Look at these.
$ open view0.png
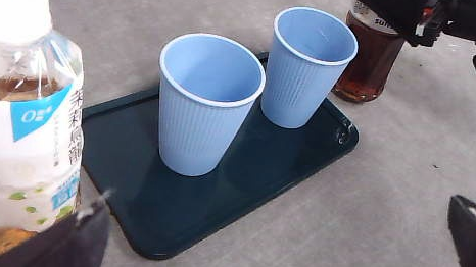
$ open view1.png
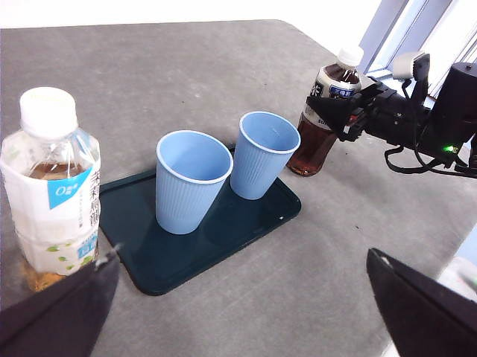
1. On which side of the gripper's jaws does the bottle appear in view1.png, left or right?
left
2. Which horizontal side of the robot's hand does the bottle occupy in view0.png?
left
